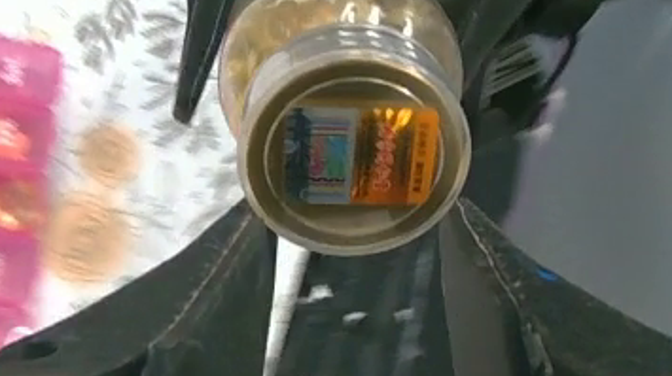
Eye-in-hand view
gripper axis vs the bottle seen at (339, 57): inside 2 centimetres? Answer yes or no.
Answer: no
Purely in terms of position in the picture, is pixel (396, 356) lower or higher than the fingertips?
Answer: lower
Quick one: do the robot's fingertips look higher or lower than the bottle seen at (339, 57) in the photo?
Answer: lower
